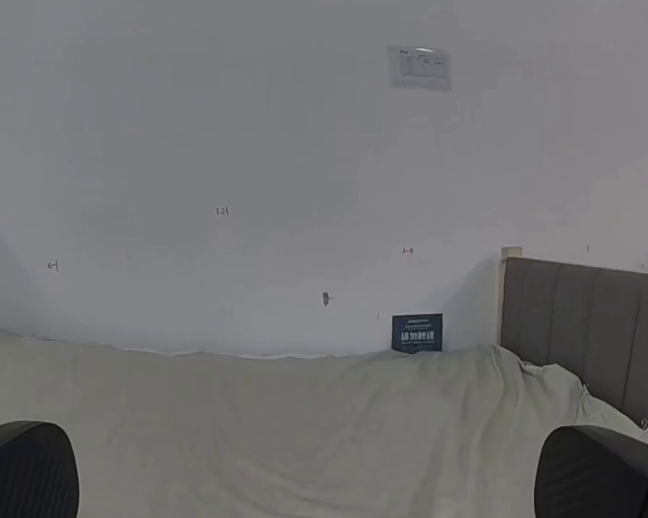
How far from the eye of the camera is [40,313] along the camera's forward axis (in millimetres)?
1276

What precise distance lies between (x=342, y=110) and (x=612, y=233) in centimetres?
118.7

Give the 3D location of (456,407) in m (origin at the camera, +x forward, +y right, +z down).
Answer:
(0.821, 0.281, 0.319)

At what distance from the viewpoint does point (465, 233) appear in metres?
1.362

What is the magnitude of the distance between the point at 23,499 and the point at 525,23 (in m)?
1.826

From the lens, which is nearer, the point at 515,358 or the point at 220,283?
the point at 515,358

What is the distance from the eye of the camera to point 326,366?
1158 mm

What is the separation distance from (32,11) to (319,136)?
1.334m

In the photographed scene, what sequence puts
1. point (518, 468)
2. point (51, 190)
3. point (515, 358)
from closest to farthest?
point (518, 468)
point (515, 358)
point (51, 190)

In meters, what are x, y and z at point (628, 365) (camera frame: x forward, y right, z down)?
(0.646, 0.588, 0.217)

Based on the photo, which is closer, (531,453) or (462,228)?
(531,453)

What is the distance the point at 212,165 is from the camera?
50.93 inches

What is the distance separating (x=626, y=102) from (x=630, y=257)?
66.8cm

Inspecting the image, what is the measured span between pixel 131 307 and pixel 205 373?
1.426 ft

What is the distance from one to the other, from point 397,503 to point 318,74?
1250mm

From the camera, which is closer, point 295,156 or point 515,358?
point 515,358

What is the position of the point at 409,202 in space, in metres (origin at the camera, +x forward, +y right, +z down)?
(1.344, 0.286, -0.185)

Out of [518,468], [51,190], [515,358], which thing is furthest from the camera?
[51,190]

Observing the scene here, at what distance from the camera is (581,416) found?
2.188ft

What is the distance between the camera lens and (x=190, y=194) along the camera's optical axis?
4.246 ft

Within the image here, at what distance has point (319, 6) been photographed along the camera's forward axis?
4.203 ft

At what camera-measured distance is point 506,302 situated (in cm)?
123.3

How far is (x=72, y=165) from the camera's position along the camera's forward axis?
125.9 centimetres
